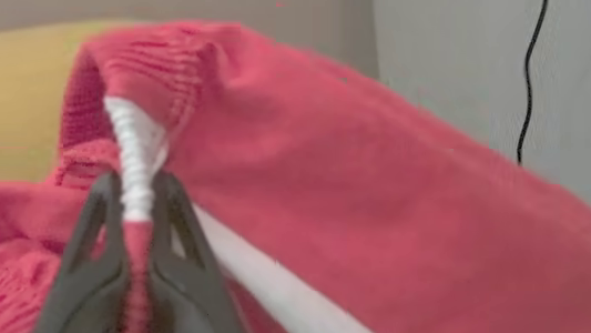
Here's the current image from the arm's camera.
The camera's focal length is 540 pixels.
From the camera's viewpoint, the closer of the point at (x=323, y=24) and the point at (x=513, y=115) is the point at (x=323, y=24).
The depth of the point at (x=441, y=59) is 97.5cm.
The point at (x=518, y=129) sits 99.1cm from the camera.
